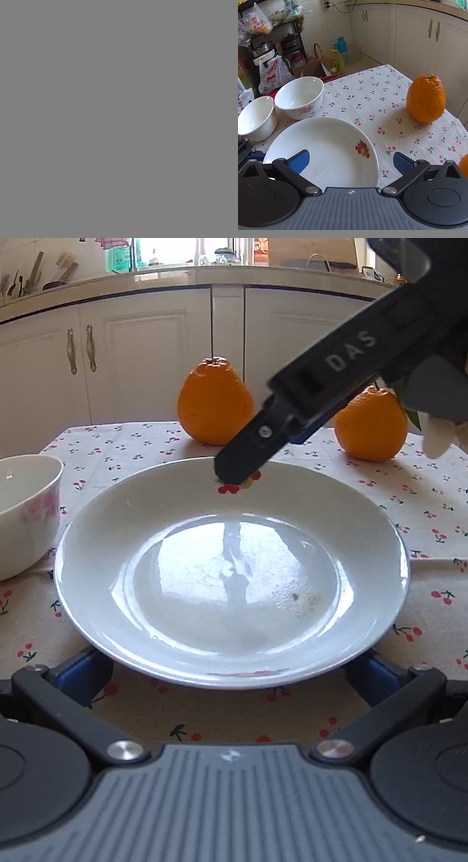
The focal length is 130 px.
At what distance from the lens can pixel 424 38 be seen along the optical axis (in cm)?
71.9

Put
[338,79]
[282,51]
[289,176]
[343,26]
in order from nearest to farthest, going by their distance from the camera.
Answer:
[289,176] → [338,79] → [282,51] → [343,26]

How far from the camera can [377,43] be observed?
4.078 feet

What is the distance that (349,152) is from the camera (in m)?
0.206

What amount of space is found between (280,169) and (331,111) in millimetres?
211

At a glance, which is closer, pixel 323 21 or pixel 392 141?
pixel 392 141

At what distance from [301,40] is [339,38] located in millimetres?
513

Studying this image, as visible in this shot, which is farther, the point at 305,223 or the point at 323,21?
the point at 323,21

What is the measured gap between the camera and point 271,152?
187 mm

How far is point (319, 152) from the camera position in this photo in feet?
0.706

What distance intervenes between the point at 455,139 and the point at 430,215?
245mm

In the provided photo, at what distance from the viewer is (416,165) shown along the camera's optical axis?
0.082 m

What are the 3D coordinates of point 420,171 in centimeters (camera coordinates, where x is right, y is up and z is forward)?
(4.4, -3.6, 7.2)

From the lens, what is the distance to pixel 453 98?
0.716 m

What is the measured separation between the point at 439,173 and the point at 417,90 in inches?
6.82

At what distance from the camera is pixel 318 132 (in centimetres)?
22.4

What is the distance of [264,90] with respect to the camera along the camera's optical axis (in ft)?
3.482

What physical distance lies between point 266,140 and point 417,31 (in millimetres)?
1060

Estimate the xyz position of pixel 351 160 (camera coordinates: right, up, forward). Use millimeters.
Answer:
(-1, -71, 198)

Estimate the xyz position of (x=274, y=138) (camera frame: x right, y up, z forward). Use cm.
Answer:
(-16.8, -4.8, 24.2)

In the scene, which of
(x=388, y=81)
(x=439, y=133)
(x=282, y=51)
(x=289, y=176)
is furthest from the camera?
(x=282, y=51)

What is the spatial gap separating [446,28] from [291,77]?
49.86 inches

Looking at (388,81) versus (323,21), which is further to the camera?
(323,21)
